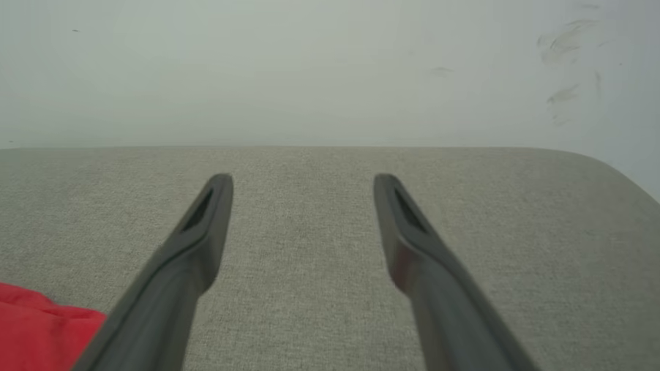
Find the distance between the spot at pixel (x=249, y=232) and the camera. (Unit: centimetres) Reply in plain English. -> The estimated depth of the spot at pixel (x=249, y=232) from the camera is 35 cm.
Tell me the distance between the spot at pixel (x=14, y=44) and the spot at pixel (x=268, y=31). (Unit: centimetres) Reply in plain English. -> Going straight from the spot at pixel (x=14, y=44) to the spot at pixel (x=268, y=31) covers 51 cm.
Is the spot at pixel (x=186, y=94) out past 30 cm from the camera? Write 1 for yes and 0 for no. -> 1
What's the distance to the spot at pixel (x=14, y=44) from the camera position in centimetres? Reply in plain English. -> The distance between the camera and the spot at pixel (x=14, y=44) comes out to 61 cm.
